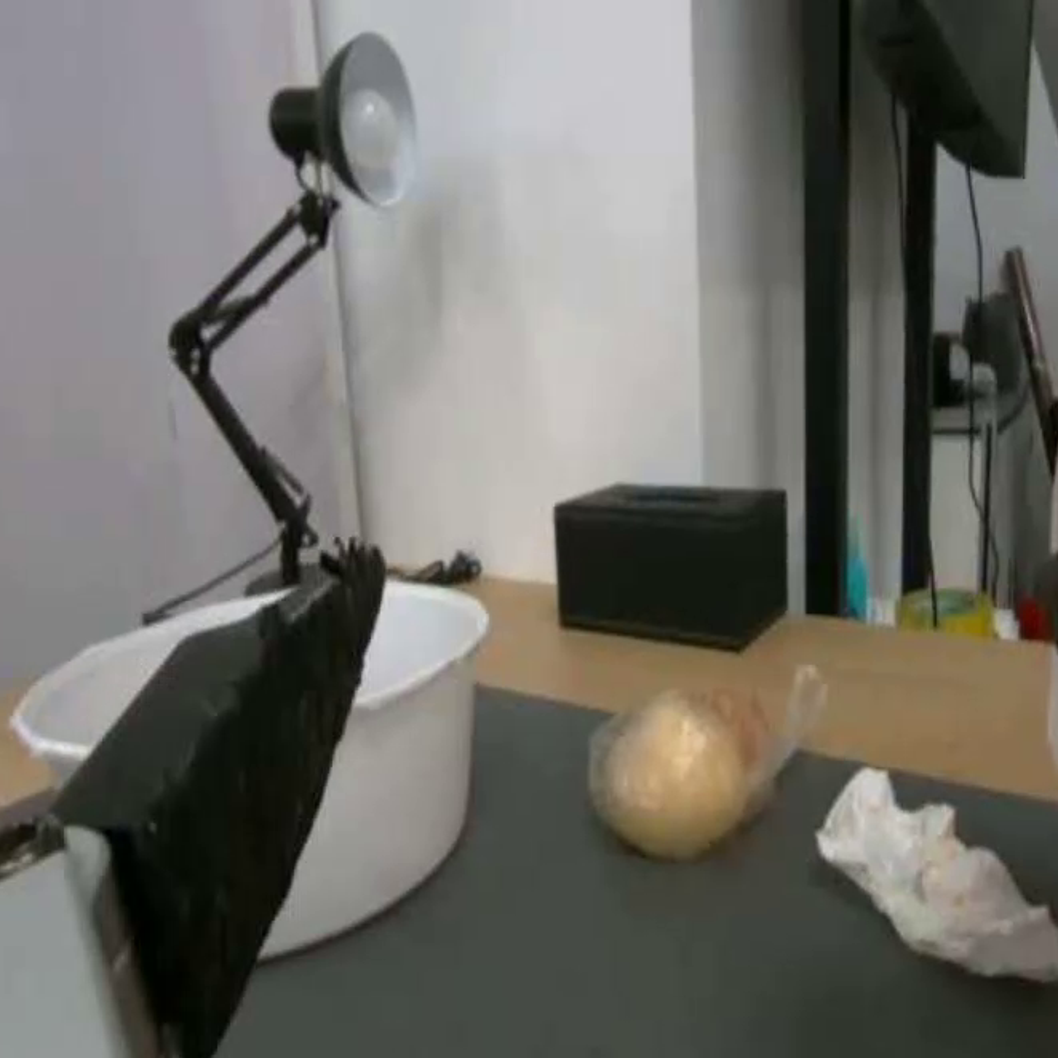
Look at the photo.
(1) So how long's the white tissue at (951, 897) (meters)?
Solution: 0.118 m
